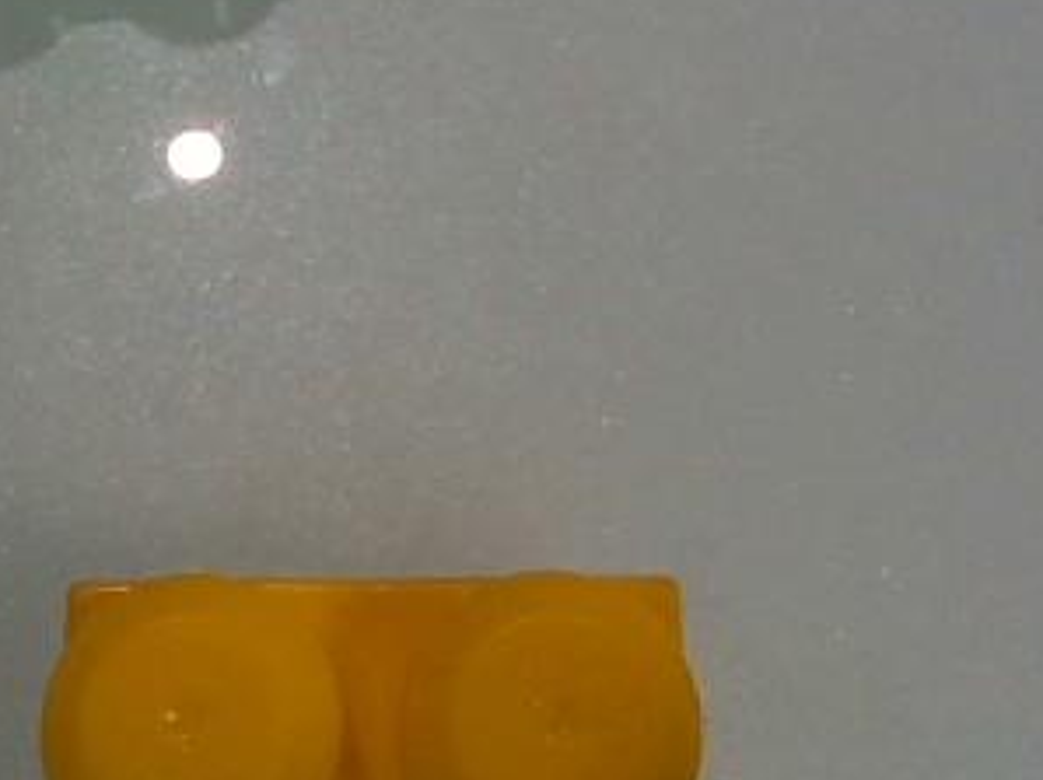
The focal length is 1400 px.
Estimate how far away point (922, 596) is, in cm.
18.2
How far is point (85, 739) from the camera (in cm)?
11.8
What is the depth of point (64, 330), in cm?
19.7
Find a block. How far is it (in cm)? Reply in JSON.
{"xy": [253, 739], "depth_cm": 11.7}
